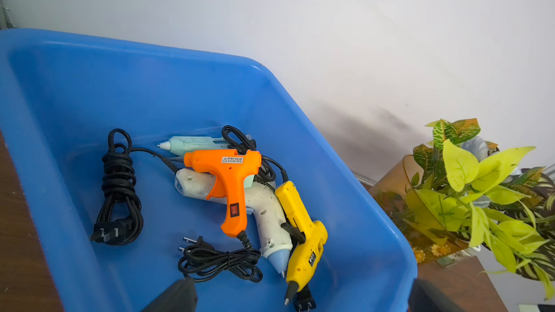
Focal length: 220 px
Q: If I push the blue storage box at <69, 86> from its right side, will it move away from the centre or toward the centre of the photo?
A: Away from the centre.
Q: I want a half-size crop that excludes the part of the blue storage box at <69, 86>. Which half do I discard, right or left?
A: Left.
